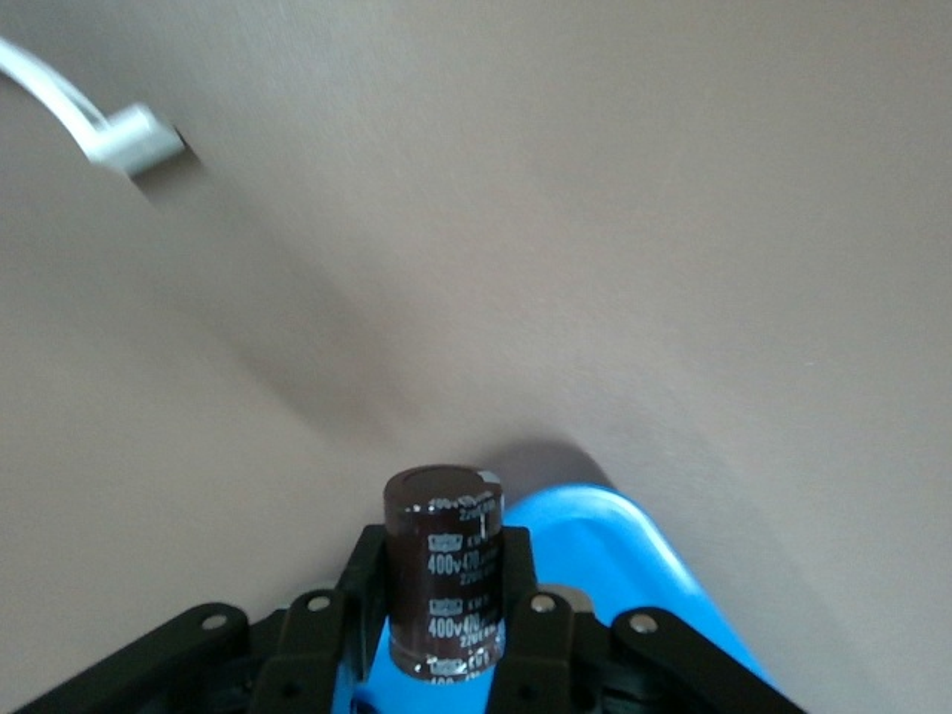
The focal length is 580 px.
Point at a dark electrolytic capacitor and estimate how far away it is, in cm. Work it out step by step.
Pixel: (444, 509)
Edge pixels: (442, 466), (445, 683)
Span in pixels = sqrt((445 - 442)**2 + (683 - 466)**2) = 217 px
True span ~ 5.2 cm
Distance from the camera = focal length * true span / span in pixels = 580 * 5.2 / 217 = 13.9 cm
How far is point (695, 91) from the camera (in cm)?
22.6
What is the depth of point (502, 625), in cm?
14.3
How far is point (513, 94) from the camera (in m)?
0.220
